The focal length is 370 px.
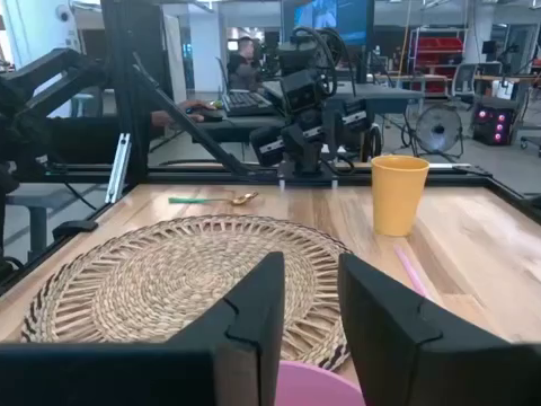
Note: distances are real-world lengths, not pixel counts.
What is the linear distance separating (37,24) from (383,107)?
312.1 cm

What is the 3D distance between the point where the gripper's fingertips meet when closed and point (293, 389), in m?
0.138

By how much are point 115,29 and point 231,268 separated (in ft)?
1.682

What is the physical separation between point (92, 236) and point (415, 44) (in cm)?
536.9

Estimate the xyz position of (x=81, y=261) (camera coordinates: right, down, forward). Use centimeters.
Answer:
(-24.1, 7.4, 47.0)

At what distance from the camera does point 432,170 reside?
0.801m

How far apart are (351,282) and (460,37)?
5859mm

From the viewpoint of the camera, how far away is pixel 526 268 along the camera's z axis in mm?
444

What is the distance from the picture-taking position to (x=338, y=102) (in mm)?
544

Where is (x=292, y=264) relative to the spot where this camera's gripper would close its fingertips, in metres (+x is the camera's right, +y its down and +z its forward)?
(0.015, 0.057, 0.348)

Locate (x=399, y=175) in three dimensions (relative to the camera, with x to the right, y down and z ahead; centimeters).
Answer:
(17.4, -3.7, 49.2)

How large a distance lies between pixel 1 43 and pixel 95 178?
11.460 feet

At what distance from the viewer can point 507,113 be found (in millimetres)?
4800

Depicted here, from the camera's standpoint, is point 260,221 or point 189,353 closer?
point 189,353

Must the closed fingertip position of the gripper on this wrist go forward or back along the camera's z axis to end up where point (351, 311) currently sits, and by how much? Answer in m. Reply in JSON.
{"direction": "back", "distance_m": 0.018}

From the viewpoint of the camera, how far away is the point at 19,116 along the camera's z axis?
74.0 centimetres

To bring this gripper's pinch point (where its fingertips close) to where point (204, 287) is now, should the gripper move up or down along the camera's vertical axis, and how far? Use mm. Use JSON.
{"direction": "down", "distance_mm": 76}

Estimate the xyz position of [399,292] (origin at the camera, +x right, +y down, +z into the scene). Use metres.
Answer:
(0.028, 0.019, 0.078)

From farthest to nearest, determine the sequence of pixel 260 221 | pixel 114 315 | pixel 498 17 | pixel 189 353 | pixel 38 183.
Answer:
1. pixel 498 17
2. pixel 38 183
3. pixel 260 221
4. pixel 114 315
5. pixel 189 353

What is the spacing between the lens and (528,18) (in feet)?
15.411

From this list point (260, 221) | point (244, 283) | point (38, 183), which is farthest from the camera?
point (38, 183)

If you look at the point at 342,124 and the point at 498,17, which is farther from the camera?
the point at 498,17

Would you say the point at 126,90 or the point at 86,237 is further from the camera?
the point at 126,90

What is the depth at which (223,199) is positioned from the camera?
687 mm

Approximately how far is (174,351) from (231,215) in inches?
22.29

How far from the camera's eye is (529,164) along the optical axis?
13.257ft

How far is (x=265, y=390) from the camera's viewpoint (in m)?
0.067
